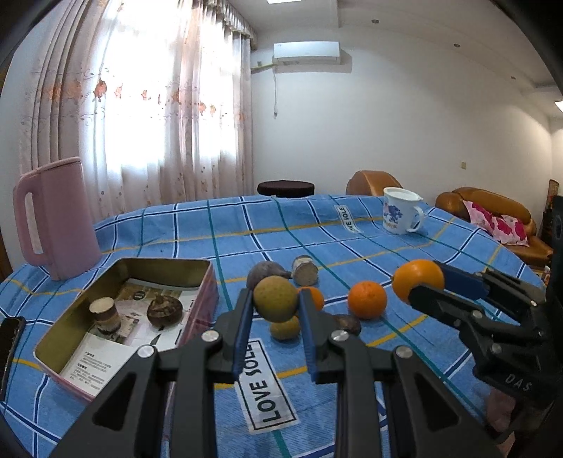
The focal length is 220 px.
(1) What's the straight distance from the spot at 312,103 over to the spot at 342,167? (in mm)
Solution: I get 885 mm.
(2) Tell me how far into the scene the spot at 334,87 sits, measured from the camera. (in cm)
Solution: The depth is 203.5 cm.
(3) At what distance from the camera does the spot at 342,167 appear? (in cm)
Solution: Somewhere near 239.6 cm.
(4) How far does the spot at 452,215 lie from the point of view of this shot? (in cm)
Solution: The spot at 452,215 sits about 42.5 cm away.
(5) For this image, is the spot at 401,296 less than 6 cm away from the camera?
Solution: no
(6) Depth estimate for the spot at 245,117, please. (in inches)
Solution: Around 85.6 in.
